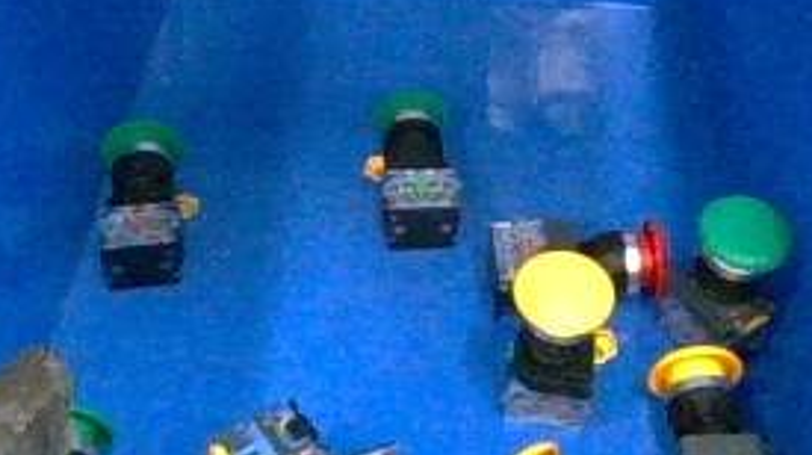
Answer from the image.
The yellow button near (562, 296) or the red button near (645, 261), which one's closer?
The yellow button is the nearer one.
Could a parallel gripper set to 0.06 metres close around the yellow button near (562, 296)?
yep
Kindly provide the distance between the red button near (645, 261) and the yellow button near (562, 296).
Roughly 9.9 centimetres in a straight line.
